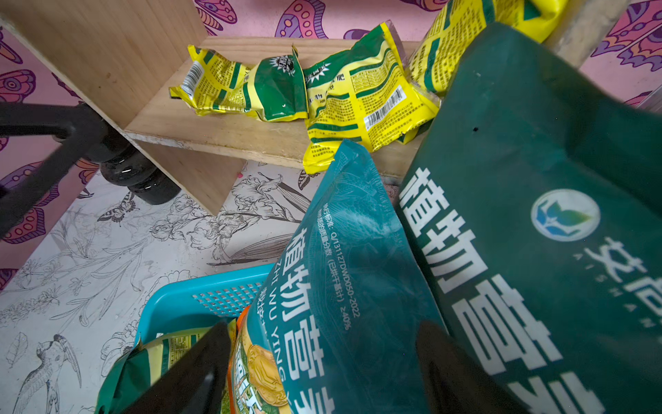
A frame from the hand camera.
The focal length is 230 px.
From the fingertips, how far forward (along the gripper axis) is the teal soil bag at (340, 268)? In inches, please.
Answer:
Close to 2.4 inches.
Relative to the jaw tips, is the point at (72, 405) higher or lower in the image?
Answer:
In the image, the point at (72, 405) appears lower than the jaw tips.
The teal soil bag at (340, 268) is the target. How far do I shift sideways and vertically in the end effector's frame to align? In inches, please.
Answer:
The gripper should go 0.4 inches to the right and 0.8 inches down.
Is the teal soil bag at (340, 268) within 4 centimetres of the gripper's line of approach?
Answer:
Yes
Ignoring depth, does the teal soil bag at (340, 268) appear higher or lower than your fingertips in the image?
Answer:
The teal soil bag at (340, 268) is higher in the image.
